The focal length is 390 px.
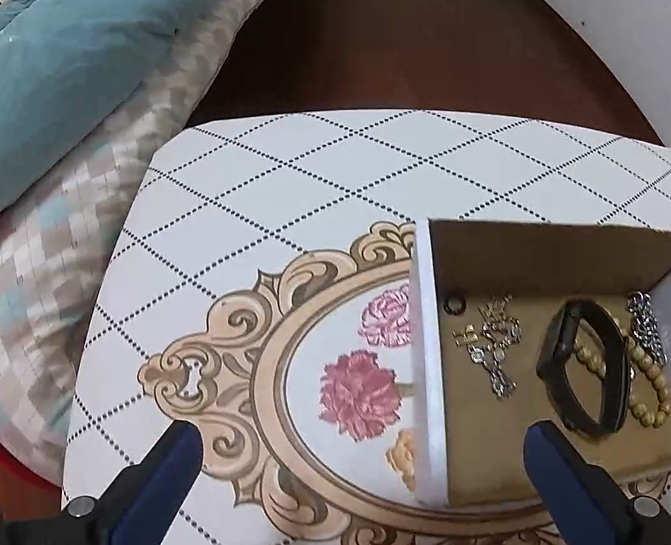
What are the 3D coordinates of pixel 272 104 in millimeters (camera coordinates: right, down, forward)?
(-186, -489, 1058)

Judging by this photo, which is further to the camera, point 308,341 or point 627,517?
point 308,341

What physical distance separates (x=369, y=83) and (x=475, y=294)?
3.394 feet

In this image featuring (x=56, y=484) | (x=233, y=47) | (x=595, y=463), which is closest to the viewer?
(x=595, y=463)

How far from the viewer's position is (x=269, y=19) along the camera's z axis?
1.41 m

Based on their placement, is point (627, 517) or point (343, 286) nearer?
point (627, 517)

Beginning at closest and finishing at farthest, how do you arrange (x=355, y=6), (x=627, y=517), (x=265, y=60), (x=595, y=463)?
(x=627, y=517), (x=595, y=463), (x=265, y=60), (x=355, y=6)

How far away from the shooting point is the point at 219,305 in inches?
9.30

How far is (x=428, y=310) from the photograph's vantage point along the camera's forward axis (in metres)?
0.14

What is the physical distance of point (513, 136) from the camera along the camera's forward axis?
29.2 centimetres

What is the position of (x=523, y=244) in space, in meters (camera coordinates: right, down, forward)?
(0.091, -0.015, 0.175)

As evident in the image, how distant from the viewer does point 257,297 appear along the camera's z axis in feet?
0.78

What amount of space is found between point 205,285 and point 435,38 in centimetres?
137.7

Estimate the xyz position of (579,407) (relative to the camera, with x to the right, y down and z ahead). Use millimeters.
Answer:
(123, 66, 162)

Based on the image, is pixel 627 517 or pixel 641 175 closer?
pixel 627 517

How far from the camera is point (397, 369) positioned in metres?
0.20

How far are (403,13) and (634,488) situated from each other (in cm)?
171.1

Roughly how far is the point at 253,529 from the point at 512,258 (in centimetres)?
19.4

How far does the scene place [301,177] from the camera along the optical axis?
0.933ft

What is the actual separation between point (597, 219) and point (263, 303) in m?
0.25

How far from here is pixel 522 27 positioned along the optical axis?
1.29 meters

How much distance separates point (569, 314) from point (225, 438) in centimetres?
19.5

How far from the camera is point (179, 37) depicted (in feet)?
1.43
